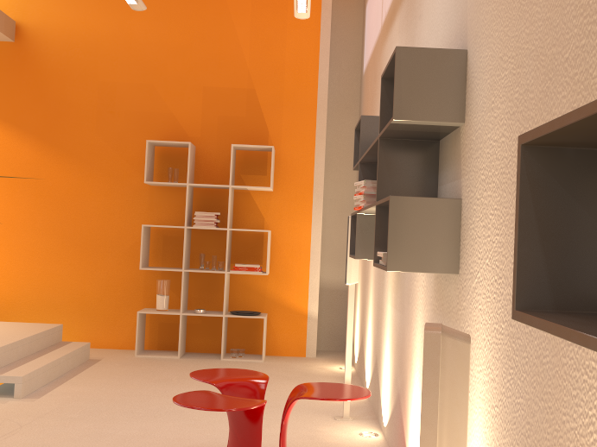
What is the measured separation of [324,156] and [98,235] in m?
2.33

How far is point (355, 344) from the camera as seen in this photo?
703cm

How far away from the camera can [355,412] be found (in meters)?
5.16

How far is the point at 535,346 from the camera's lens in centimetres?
178

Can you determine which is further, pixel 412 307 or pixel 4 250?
pixel 4 250

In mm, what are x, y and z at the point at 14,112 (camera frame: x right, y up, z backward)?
(-2770, 1084, -7519)

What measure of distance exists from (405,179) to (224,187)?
168 inches

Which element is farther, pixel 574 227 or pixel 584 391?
pixel 584 391

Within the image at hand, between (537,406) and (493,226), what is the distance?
0.62 m

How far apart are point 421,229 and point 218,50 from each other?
531cm

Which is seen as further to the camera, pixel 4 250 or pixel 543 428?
pixel 4 250

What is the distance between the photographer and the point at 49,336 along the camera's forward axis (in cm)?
650

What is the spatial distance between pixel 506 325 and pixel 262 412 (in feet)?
5.50

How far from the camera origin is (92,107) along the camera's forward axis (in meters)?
7.52

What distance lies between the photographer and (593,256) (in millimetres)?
1077

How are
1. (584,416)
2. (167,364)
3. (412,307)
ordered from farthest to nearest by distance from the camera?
(167,364)
(412,307)
(584,416)

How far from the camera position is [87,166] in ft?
24.6

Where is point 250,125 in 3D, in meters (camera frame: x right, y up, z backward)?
(-0.47, 0.96, -7.52)

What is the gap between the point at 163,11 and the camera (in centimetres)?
754

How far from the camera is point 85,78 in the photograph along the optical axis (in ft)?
24.7

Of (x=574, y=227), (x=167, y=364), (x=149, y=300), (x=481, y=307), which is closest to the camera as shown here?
(x=574, y=227)

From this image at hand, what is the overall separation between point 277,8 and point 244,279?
2691mm

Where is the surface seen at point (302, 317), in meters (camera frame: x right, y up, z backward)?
(0.04, -0.91, -7.48)
